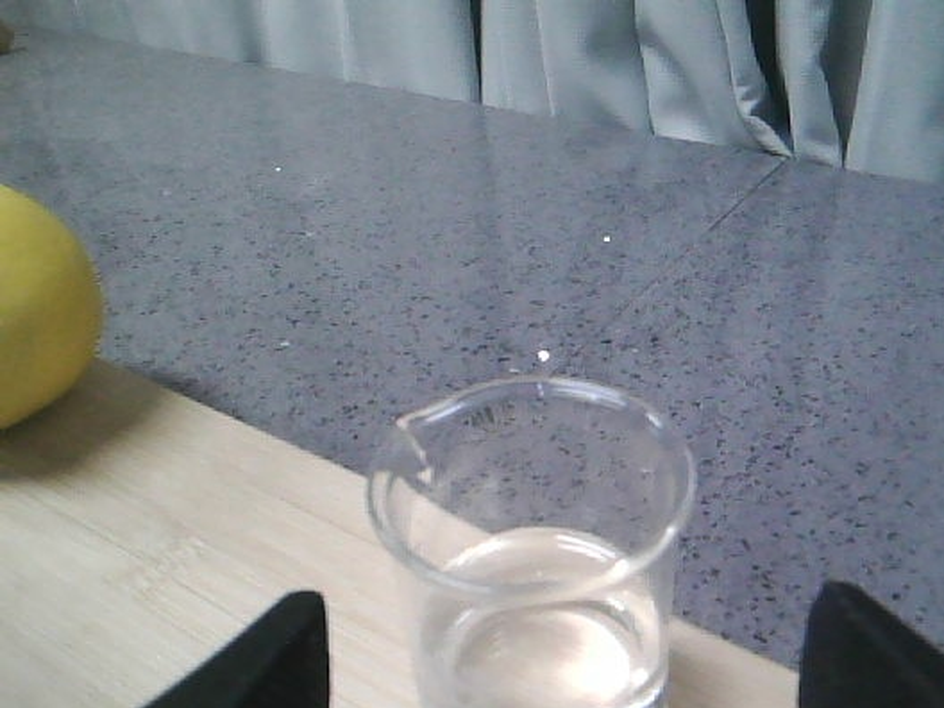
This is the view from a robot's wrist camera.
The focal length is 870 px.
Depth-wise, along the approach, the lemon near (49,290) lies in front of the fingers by 11 cm.
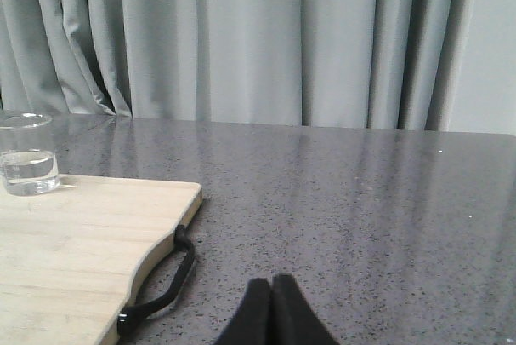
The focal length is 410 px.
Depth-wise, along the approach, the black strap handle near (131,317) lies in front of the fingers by 9 cm.
